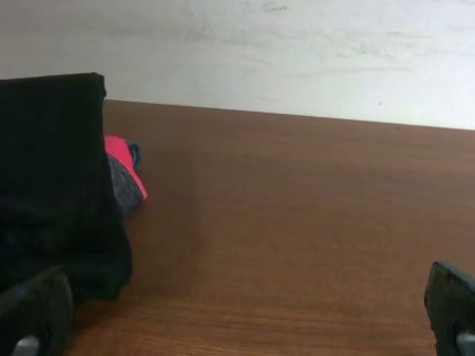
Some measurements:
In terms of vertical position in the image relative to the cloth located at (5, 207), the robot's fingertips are further down.
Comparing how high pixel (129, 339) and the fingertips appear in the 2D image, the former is lower.
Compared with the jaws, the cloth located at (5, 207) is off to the left.
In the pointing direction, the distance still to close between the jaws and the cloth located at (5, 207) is 11.8 centimeters.
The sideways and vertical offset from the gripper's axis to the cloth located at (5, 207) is 15.4 centimeters left and 5.8 centimeters down.
